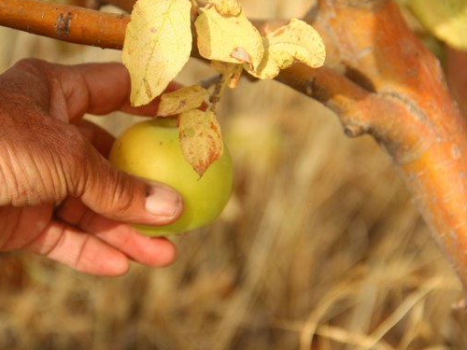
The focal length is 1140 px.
Question: How far off is the yellow leaf at (157, 43) from whoever took this picture? Tell me briefly.
Answer: The yellow leaf at (157, 43) is at a depth of 20.9 inches.

Question: Please tell me the depth of the green apple at (174, 172) as seen from the camera. Tell me briefly.
Answer: Along the camera's viewing axis, the green apple at (174, 172) is 27.2 inches out.

Question: Does the green apple at (174, 172) fit in 2 inches of space side to side?
Answer: no

